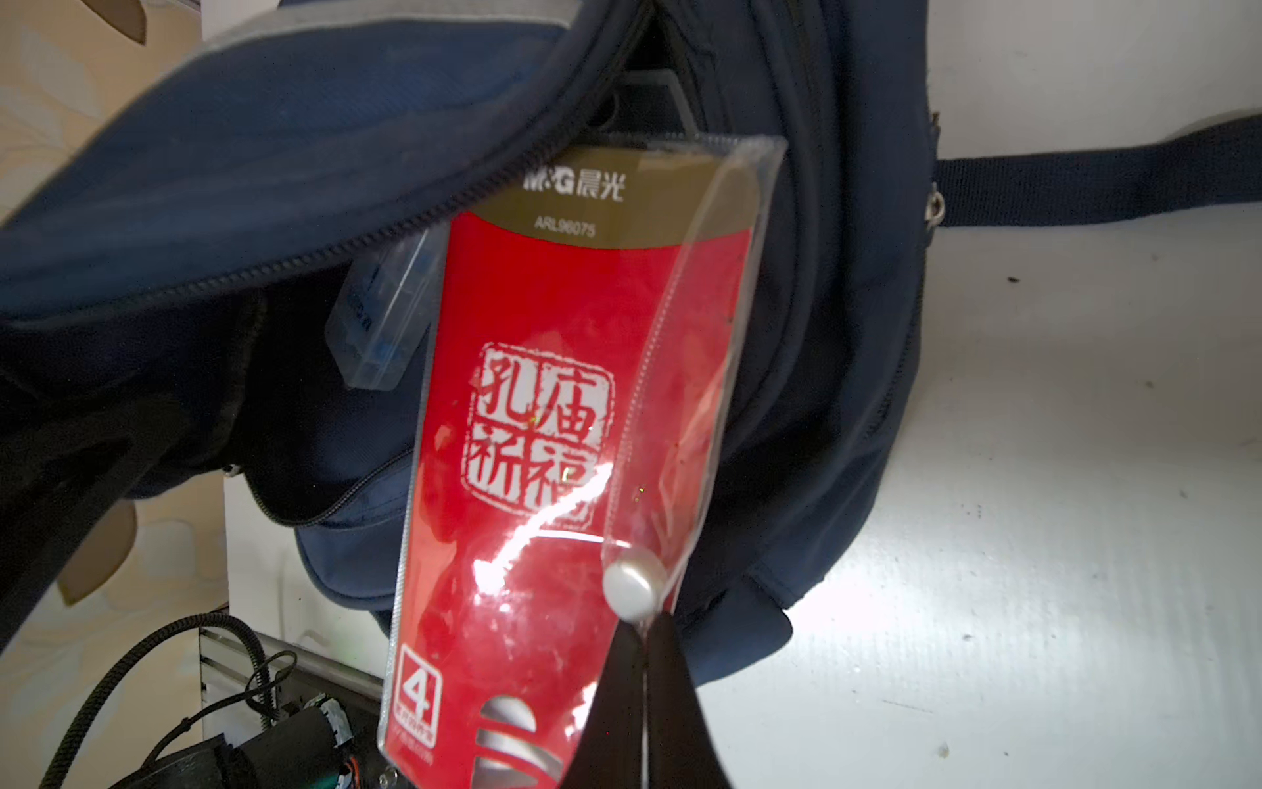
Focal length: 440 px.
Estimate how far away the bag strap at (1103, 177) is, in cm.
13.9
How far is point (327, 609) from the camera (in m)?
0.384
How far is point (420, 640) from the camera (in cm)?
12.8
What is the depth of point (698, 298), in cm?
10.5
